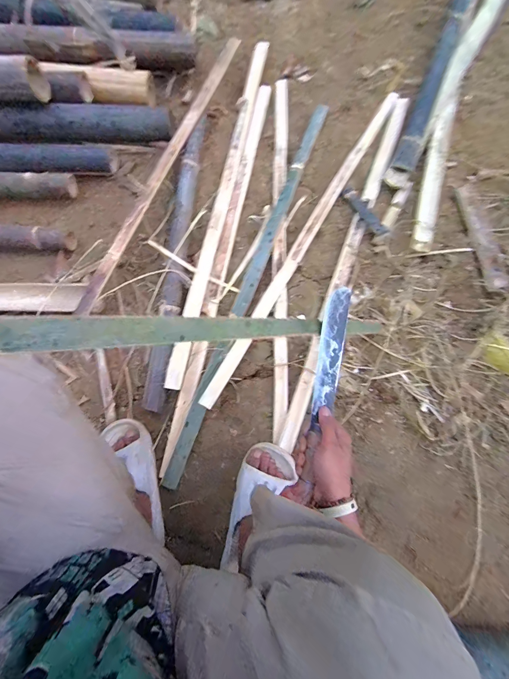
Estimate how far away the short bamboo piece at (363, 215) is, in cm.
76.3
